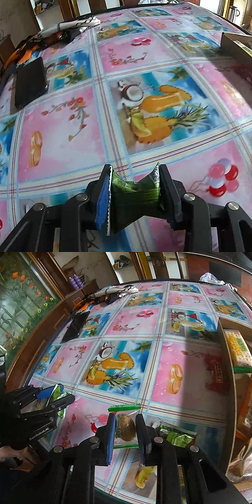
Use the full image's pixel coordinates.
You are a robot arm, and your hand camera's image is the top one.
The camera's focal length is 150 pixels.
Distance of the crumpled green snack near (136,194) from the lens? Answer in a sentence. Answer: The distance between the lens and the crumpled green snack near (136,194) is 9.0 centimeters.
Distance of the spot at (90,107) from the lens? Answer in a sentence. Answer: The distance between the lens and the spot at (90,107) is 19.9 centimeters.
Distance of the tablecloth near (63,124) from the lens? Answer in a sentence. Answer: The distance between the lens and the tablecloth near (63,124) is 19.0 centimeters.
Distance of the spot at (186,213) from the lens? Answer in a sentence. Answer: The distance between the lens and the spot at (186,213) is 6.5 centimeters.
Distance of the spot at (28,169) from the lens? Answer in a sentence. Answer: The distance between the lens and the spot at (28,169) is 15.8 centimeters.
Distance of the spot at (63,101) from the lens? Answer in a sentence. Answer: The distance between the lens and the spot at (63,101) is 21.3 centimeters.
